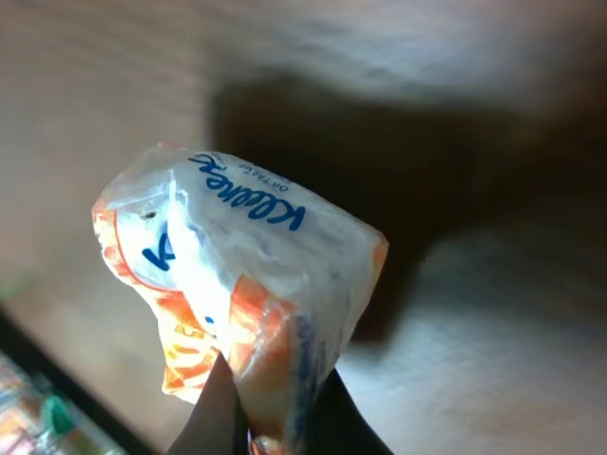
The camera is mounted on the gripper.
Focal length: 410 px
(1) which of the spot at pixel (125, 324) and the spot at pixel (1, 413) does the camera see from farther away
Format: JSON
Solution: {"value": "spot at pixel (1, 413)"}
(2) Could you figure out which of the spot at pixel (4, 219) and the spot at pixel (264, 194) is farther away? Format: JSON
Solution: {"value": "spot at pixel (4, 219)"}
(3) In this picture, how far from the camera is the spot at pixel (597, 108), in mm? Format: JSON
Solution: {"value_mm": 54}
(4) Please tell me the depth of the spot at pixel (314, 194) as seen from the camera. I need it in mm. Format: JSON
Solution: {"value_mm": 81}
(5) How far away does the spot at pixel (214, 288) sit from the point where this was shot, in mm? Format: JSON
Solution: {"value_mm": 69}
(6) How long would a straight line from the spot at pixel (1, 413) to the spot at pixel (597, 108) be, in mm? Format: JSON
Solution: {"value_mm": 1778}
